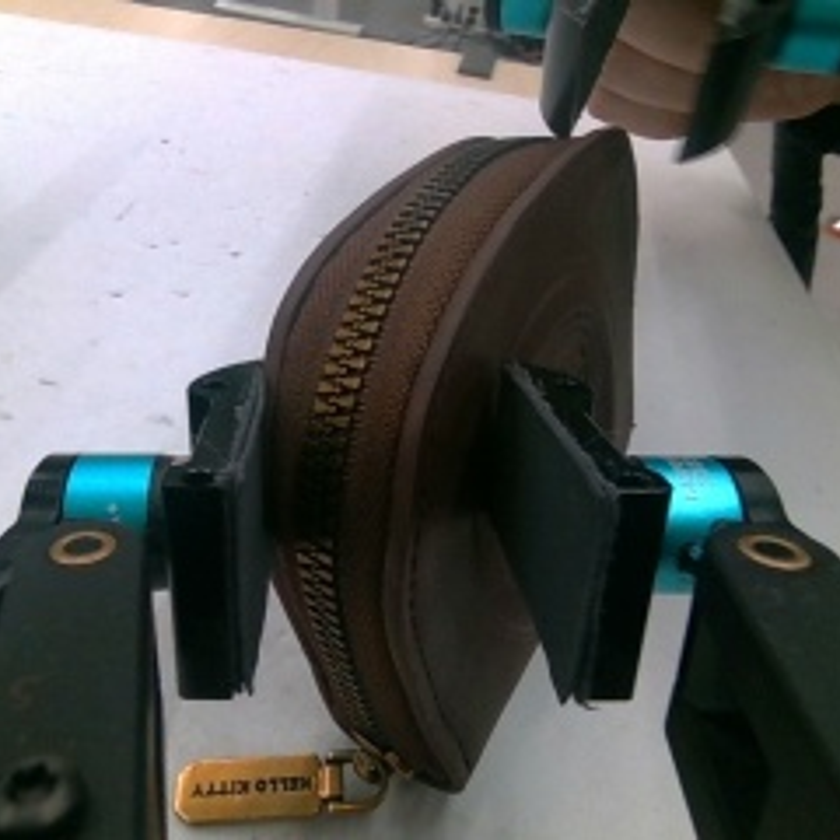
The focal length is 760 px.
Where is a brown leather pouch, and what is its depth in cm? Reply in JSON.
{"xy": [467, 278], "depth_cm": 8.9}
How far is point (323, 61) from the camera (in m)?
0.40
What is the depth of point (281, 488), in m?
0.09
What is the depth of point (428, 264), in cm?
9.1
